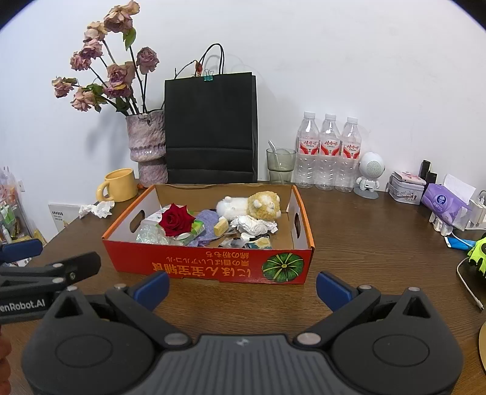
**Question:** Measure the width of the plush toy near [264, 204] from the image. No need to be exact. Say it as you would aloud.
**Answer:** six centimetres

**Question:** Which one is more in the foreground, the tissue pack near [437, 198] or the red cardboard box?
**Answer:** the red cardboard box

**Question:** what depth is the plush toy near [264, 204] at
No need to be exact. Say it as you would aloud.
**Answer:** forty centimetres

